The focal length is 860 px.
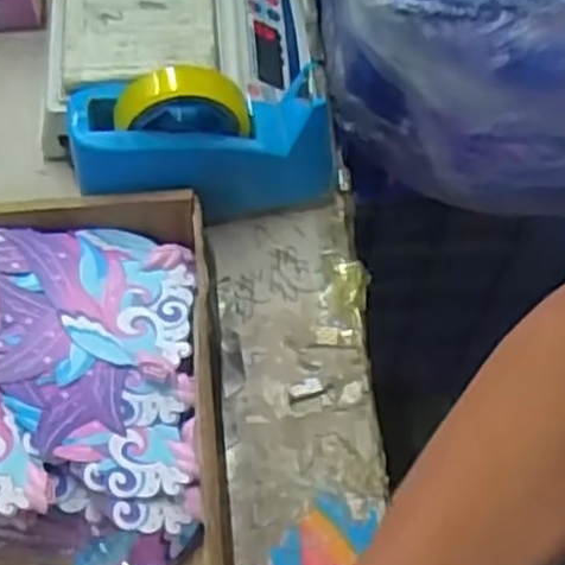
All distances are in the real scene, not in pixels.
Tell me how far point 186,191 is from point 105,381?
0.526 ft

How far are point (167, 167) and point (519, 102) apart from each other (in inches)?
12.39

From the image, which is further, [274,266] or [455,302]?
[455,302]

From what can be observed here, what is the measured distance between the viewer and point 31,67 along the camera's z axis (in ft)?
2.650

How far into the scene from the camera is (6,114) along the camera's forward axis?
2.594 feet

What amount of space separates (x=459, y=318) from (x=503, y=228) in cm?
23.0

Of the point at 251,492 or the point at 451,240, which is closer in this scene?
the point at 251,492

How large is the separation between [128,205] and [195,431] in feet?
0.614

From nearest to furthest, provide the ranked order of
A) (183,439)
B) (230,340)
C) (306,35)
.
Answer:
1. (183,439)
2. (230,340)
3. (306,35)

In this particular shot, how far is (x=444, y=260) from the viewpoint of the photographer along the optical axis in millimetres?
1053

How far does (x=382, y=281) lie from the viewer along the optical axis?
3.448ft

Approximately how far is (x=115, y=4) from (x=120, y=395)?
13.71 inches

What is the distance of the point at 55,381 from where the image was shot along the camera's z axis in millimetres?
568

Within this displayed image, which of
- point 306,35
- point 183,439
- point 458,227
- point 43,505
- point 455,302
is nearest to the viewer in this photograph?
point 43,505

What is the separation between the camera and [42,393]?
561 mm

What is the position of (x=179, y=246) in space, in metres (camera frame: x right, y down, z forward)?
(-0.077, -0.027, 0.647)

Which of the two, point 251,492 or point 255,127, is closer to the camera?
point 251,492

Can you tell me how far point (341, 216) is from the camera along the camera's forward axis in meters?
0.708

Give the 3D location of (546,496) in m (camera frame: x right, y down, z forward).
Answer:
(0.108, 0.088, 0.353)

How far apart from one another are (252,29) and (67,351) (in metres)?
0.347

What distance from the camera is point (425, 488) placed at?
36.1cm

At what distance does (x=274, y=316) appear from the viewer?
65.9 cm

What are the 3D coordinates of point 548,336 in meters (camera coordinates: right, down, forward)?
(0.112, 0.023, 0.369)
